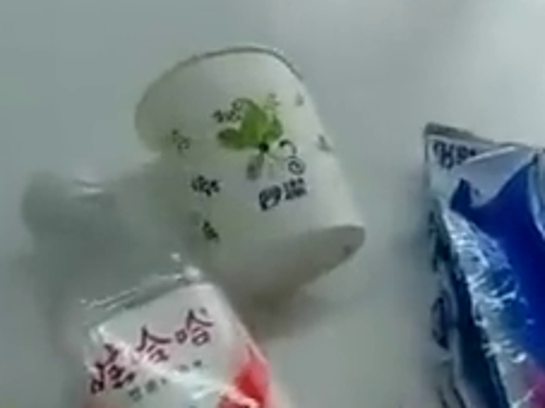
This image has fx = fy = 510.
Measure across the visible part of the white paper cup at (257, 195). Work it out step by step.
Physical size ~ 9.6 cm
Edges: (197, 55), (297, 287)
Apparent size = sqrt((297 - 197)**2 + (287 - 55)**2) = 253 px
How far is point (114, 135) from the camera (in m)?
0.24
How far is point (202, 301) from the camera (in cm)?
13.2
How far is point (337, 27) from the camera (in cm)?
35.1
